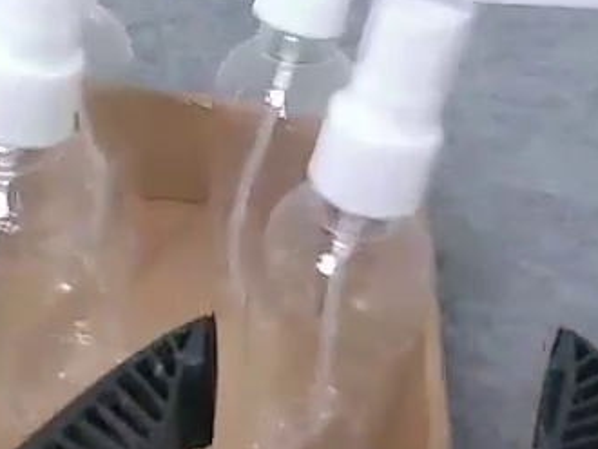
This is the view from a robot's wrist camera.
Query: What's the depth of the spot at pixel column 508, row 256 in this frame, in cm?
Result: 32.7
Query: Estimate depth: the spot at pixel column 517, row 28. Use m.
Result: 0.429
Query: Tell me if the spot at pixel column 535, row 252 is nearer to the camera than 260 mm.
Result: no
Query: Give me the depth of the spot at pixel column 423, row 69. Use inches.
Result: 5.6
